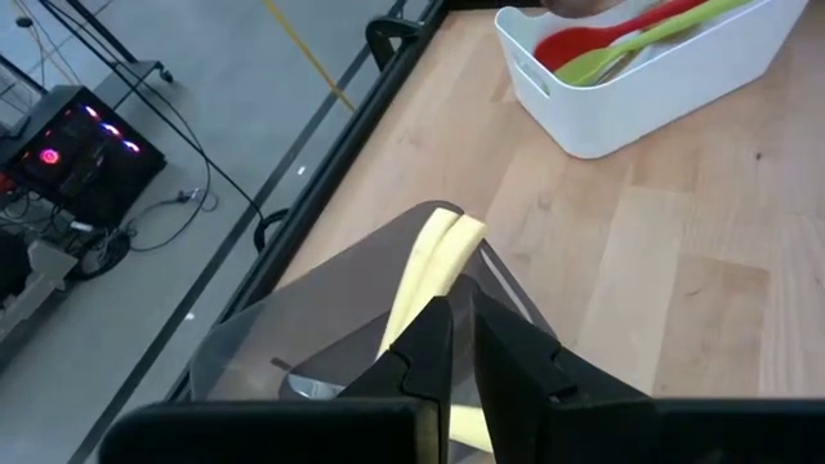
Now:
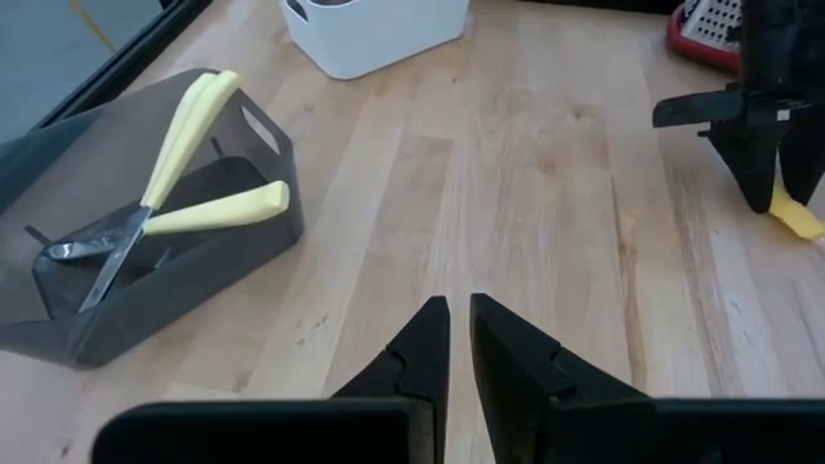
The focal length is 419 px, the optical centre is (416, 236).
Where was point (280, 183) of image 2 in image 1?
hidden
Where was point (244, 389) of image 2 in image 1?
out of view
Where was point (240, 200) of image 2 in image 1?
hidden
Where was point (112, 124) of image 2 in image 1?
[345, 270]
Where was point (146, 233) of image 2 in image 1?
hidden
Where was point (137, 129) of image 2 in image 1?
[367, 270]
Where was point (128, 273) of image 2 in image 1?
hidden
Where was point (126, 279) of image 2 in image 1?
hidden
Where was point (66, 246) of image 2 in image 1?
[304, 382]
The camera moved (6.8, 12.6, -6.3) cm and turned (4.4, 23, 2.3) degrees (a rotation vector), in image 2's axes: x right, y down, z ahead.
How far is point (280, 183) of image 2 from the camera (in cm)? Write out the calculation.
In image 1: hidden, so can't triangulate
Estimated depth ≈ 23.9 cm
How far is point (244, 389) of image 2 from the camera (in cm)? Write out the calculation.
In image 1: out of view, so can't triangulate
Estimated depth ≈ 25.4 cm
